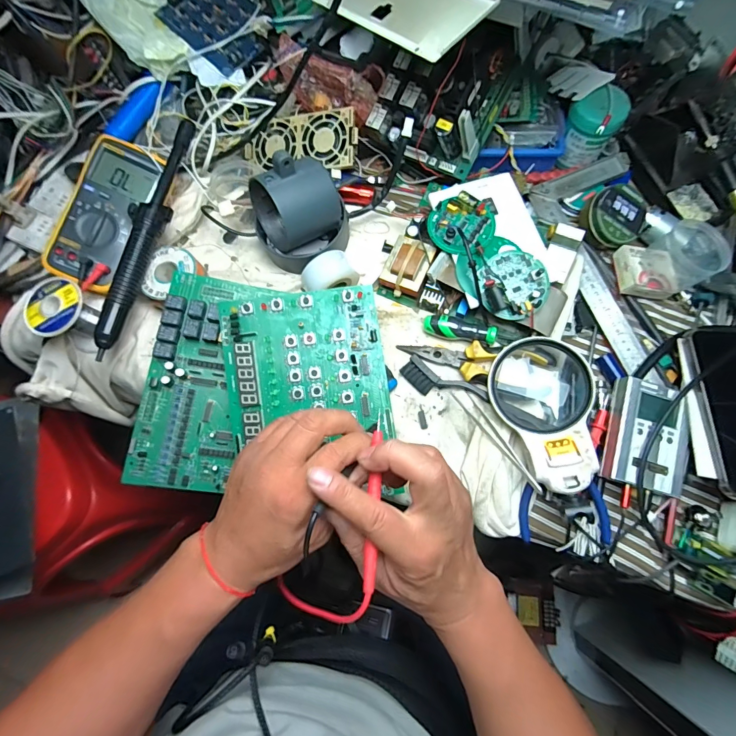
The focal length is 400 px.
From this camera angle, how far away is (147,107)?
0.51 m

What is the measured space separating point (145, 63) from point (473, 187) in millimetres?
438

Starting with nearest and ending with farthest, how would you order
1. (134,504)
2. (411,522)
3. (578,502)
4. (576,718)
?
(411,522) < (576,718) < (578,502) < (134,504)

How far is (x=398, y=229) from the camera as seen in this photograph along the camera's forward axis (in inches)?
19.18

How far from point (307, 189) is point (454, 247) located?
0.17 meters

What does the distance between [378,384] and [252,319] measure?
0.475 ft

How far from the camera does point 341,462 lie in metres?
0.27

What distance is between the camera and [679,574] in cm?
38.4

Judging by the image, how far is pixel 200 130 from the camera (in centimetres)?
48.1

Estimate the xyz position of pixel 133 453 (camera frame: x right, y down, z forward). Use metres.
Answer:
(-0.234, 0.085, 0.396)

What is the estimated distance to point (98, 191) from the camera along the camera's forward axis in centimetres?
45.9

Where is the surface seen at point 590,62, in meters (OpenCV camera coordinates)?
(0.264, -0.363, 0.471)

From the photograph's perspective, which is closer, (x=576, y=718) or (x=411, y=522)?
(x=411, y=522)

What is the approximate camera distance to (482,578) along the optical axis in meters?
0.30

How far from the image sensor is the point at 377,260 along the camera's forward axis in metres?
0.48

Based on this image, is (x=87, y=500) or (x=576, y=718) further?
(x=87, y=500)

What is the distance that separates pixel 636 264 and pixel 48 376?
2.234ft

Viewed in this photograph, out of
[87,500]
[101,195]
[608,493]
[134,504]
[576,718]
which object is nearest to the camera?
[576,718]

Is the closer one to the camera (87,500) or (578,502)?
(578,502)

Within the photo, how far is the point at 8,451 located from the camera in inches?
23.57

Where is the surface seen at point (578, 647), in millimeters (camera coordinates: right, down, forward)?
(479, 635, 901)

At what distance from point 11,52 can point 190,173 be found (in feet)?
1.08

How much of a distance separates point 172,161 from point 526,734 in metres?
0.63
